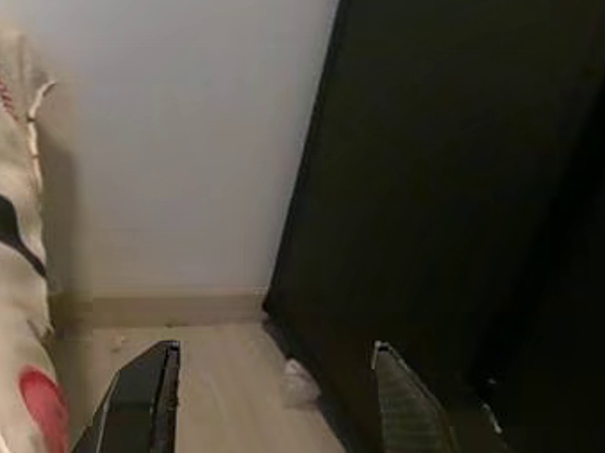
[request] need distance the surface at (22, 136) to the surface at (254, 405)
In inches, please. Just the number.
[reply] 23.2
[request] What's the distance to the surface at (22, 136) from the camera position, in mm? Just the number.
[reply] 670
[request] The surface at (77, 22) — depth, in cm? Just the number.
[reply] 89.2
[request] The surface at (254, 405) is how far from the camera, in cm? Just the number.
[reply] 109.3
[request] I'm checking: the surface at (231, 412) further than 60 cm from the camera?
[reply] Yes
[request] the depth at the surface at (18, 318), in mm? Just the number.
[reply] 342
